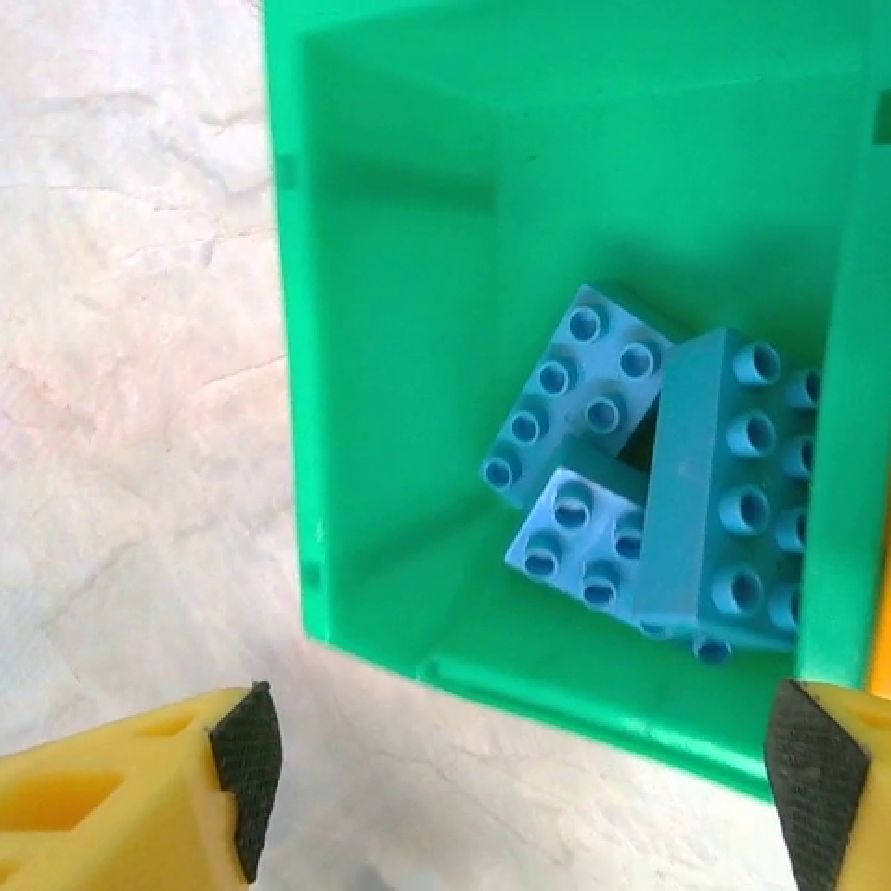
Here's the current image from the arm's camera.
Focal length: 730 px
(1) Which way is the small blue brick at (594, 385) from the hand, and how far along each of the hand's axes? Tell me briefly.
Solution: 1.9 centimeters to the right, 0.6 centimeters up and 10.4 centimeters forward.
